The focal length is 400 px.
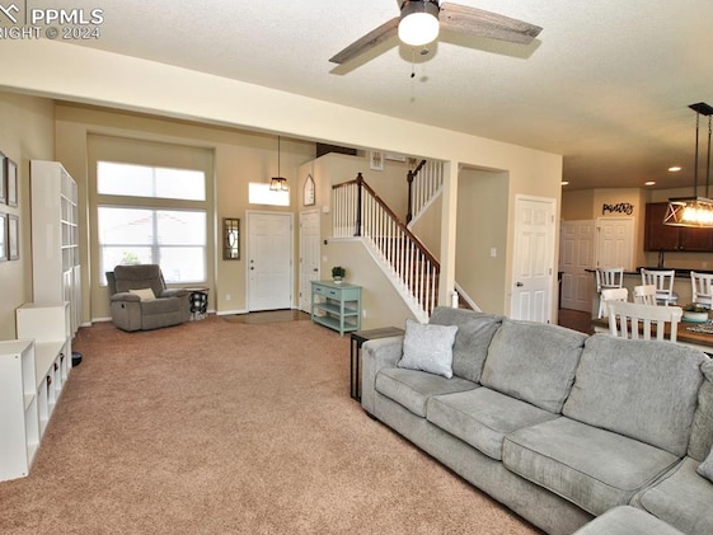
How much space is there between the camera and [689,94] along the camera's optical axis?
3.45 metres

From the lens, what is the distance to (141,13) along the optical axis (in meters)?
2.37

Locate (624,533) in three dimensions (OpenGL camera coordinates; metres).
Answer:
(0.87, -0.87, -1.31)

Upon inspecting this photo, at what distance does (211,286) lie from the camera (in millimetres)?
7659

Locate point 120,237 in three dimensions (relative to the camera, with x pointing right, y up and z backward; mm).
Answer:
(-4112, 533, -6830)

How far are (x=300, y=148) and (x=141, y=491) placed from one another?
6.90 m

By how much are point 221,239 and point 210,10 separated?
213 inches

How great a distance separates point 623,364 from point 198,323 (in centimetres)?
607

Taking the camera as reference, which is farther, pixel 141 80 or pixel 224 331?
pixel 224 331

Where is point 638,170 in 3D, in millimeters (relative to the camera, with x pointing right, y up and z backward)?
(4775, 1638, -6779)

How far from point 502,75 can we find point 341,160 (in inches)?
165

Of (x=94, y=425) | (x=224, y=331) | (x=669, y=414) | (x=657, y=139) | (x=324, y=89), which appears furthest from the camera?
(x=224, y=331)

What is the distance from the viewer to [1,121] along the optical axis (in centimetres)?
327

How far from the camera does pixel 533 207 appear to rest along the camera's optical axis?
572 centimetres

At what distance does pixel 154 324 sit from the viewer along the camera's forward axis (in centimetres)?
599

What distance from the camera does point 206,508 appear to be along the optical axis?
2.06 meters

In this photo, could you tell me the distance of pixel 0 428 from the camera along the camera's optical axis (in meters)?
2.25

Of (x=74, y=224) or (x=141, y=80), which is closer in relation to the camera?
(x=141, y=80)

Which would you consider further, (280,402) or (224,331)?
(224,331)

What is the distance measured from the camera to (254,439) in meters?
2.79

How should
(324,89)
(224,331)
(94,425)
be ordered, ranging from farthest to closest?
(224,331) → (324,89) → (94,425)

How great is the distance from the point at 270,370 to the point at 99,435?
67.2 inches

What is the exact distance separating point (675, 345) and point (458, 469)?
4.30 feet
